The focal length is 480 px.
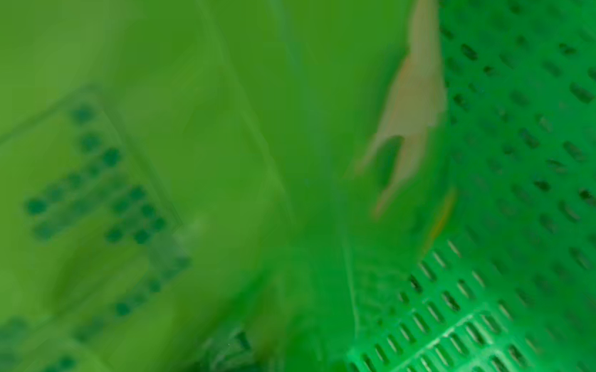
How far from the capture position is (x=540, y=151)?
16.7cm

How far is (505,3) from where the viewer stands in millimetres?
174

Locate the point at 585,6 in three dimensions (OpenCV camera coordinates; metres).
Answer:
(0.092, -0.055, 0.163)

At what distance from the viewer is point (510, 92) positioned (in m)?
0.17

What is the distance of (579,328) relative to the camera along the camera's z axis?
15.9cm

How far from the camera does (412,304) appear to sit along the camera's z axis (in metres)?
0.18

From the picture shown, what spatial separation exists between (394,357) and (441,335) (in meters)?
0.02

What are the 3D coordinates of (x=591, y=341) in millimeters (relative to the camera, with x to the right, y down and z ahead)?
(86, 42, 158)

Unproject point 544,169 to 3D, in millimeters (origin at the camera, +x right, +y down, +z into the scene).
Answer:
(79, -6, 167)

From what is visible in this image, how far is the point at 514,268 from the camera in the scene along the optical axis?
0.17 metres

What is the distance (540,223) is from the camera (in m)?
0.17

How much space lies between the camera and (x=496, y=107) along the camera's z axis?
0.17 meters

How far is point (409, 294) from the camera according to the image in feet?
0.60
